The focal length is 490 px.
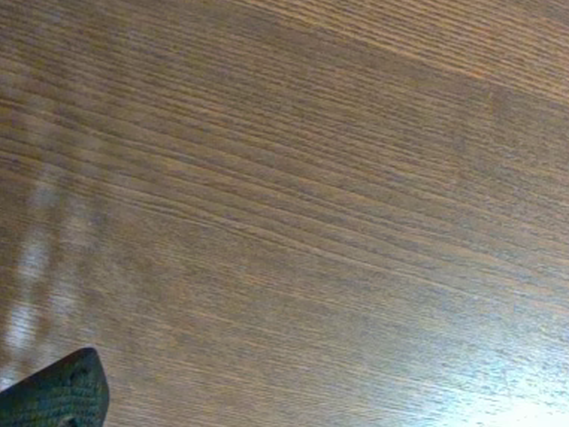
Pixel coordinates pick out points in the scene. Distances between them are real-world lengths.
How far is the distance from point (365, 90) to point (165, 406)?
0.628ft

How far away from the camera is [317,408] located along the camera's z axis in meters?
0.259

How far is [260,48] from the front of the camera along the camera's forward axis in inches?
8.97

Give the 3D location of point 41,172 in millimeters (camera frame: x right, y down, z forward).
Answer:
(-114, -20, 245)

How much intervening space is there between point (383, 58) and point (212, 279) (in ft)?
0.448

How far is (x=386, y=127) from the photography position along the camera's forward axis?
23.1cm

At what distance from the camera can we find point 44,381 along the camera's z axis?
0.276 feet

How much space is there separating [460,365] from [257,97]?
17.4 centimetres

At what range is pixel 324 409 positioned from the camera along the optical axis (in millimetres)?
259

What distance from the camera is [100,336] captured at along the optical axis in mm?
258

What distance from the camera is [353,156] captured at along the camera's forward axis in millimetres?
234

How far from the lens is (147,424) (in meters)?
0.266

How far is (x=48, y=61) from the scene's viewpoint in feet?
0.771

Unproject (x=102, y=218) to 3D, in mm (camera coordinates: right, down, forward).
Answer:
(-87, 2, 247)

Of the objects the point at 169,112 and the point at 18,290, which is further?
the point at 18,290

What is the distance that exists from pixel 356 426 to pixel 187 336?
10.2cm

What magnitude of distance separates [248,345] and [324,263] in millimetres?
58

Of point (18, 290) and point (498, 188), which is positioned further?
point (18, 290)

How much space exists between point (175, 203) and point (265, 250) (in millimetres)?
49

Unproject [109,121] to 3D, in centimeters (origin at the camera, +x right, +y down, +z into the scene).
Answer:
(-8.1, -4.3, 23.8)

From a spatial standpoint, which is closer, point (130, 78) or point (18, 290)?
point (130, 78)
